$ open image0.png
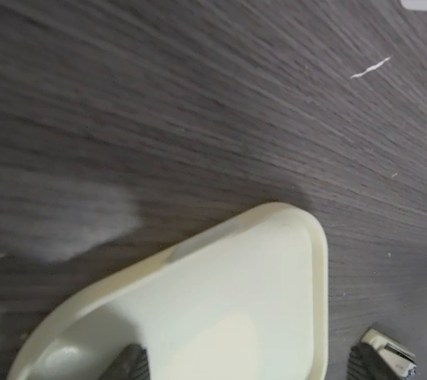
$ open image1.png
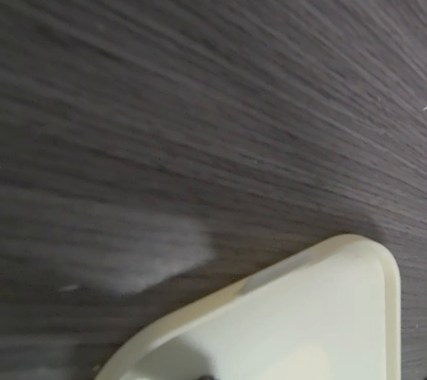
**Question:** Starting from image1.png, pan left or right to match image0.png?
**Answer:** right

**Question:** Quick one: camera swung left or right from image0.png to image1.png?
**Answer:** left

